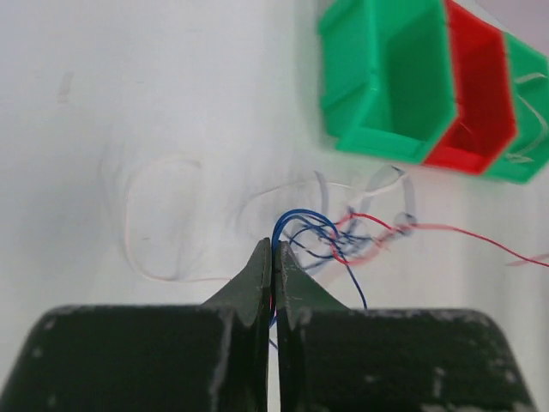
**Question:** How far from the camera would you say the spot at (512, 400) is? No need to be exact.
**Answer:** approx. 3cm

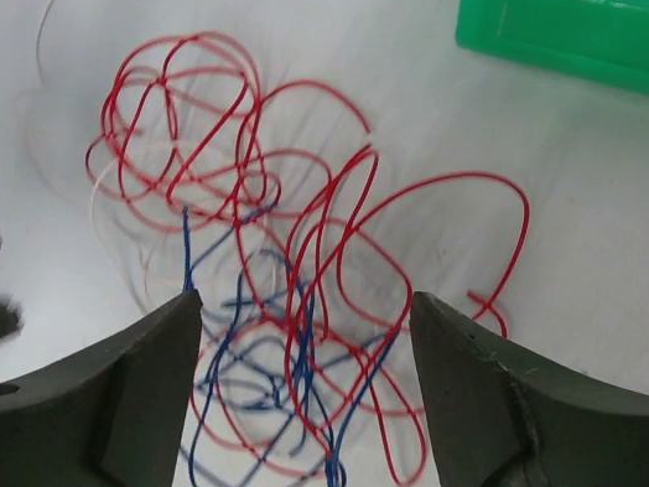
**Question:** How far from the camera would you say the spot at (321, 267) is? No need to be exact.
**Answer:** approx. 24cm

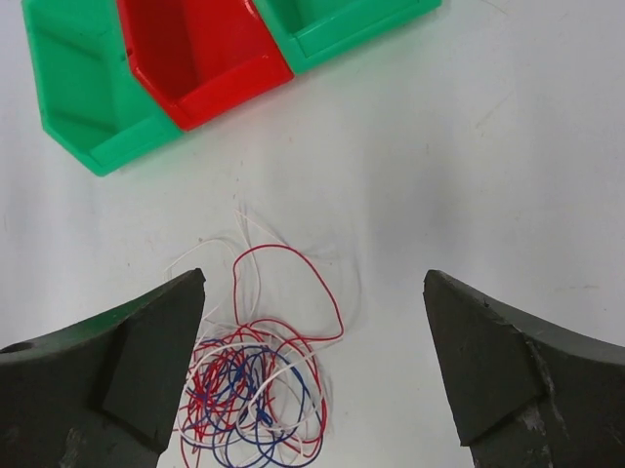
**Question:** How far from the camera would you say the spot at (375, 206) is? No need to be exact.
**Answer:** approx. 31cm

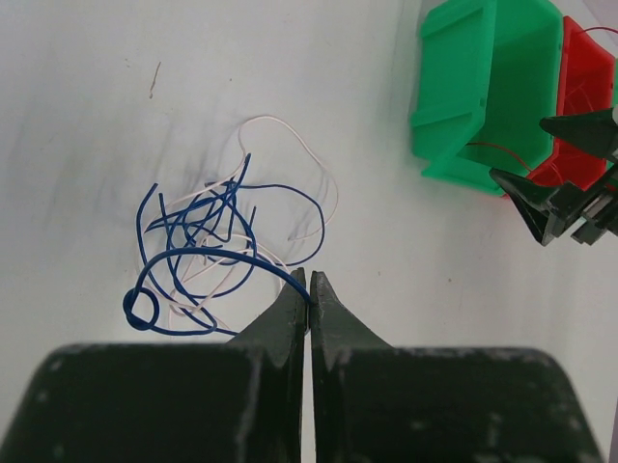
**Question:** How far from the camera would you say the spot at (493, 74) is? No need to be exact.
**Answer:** approx. 41cm

